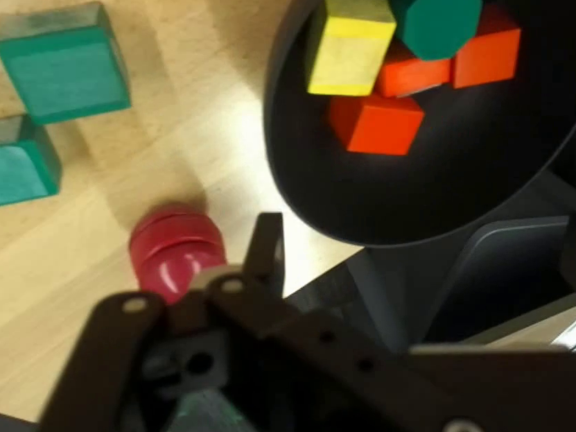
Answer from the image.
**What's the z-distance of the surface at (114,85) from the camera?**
Approximately 0.223 m.

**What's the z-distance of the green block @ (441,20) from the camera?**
Approximately 0.224 m.

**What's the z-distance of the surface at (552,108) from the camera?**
Approximately 0.254 m.

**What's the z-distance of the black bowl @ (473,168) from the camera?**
Approximately 0.284 m.

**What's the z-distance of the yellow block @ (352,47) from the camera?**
Approximately 0.223 m.

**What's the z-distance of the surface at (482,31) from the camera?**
Approximately 0.245 m.

